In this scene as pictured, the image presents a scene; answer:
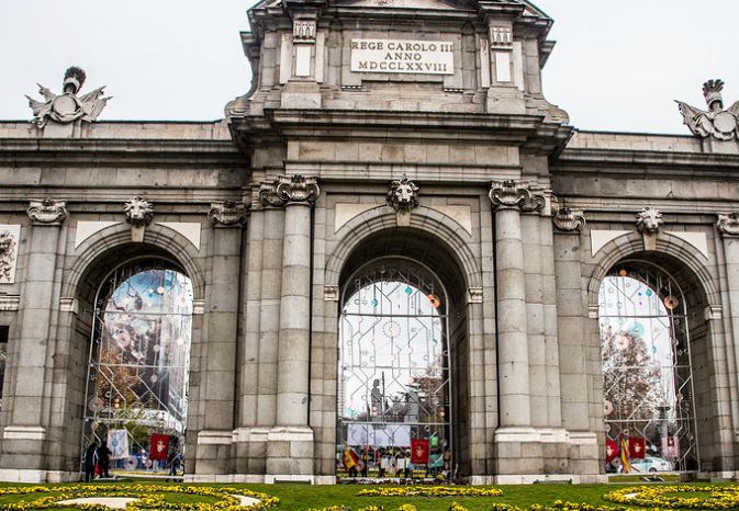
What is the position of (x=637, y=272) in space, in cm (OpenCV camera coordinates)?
(861, 55, 2888)

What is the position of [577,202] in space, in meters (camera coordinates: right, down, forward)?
(6.26, -1.61, 27.14)

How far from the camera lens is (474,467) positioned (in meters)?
23.4

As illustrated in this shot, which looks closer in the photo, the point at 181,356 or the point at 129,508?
the point at 129,508

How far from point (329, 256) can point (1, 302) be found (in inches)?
382

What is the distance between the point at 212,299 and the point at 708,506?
14429mm

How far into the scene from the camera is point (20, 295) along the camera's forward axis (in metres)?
26.2

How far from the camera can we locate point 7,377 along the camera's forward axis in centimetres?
2558

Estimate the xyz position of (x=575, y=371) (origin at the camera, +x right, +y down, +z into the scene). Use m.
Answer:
(5.84, 3.28, 25.47)

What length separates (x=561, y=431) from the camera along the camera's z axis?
23.8 meters

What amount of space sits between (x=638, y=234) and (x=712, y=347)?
3.97 m

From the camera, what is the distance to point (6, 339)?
27.8 meters

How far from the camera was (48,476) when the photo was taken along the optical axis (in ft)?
82.1

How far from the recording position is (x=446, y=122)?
80.5ft

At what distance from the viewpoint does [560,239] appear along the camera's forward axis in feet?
87.8

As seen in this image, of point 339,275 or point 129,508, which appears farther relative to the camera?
point 339,275

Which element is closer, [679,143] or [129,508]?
[129,508]

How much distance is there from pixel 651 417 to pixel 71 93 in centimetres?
2037

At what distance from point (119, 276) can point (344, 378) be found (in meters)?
7.77

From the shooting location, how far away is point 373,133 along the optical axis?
24727mm

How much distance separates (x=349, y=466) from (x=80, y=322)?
29.6ft
